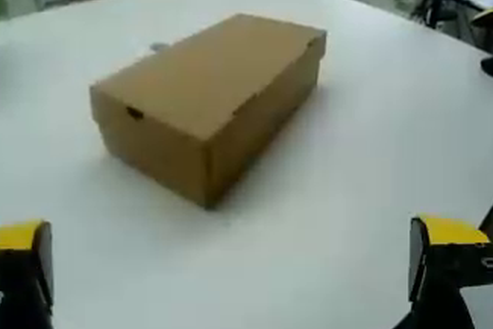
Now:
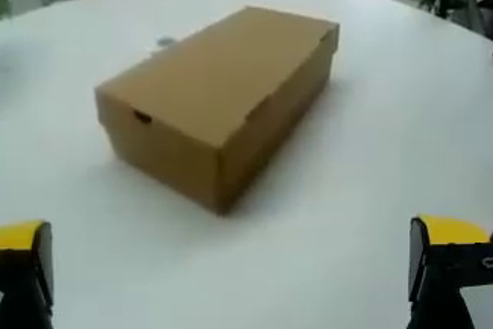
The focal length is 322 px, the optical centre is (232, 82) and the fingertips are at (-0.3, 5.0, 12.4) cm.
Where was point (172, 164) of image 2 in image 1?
[162, 161]
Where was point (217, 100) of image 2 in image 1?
[207, 98]
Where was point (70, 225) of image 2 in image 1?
[66, 221]
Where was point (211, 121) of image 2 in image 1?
[200, 116]
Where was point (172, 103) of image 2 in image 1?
[163, 100]
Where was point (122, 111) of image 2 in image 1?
[115, 108]
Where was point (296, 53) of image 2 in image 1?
[284, 57]
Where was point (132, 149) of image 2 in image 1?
[124, 146]
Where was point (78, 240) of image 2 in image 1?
[70, 234]
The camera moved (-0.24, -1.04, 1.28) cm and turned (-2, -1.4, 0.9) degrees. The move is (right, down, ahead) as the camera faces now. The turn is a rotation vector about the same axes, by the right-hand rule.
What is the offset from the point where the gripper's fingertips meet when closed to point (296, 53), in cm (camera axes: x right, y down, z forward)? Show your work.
In image 1: (284, 57)
Lens distortion: small
With the camera's turn undone = (284, 57) rotated by (2, 1.4, -0.9) degrees = (292, 45)
Parallax in y = 45 − 53 = -8 px, too small to triangulate
Estimated depth ≈ 35.7 cm
Right of the camera ≈ 7.3 cm
Down from the camera ≈ -3.2 cm
Offset = (right, down, depth) − fingertips = (7.3, -3.2, 35.7) − (-0.3, 5.0, 12.4) = (7.6, -8.2, 23.3) cm
Between the fingers? no
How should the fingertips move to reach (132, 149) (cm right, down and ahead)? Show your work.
In image 1: (124, 146)
Lens distortion: small
With the camera's turn undone = (124, 146) rotated by (2, 1.4, -0.9) degrees = (134, 136)
Parallax in y = 136 − 149 = -13 px
Pixels from centre = 136 − 82 = 54 px
Depth = (focal length × move down − pixels from centre × move ahead) / parallax = (322 × (-1.04) − 54 × 1.28) / (-13) = (-334.88 − 69.12) / (-13) = -404 / (-13) = 31.1 cm
Right of the camera ≈ -10.1 cm
Down from the camera ≈ 6.8 cm
Offset = (right, down, depth) − fingertips = (-10.1, 6.8, 31.1) − (-0.3, 5.0, 12.4) = (-9.8, 1.8, 18.7) cm
Between the fingers? no
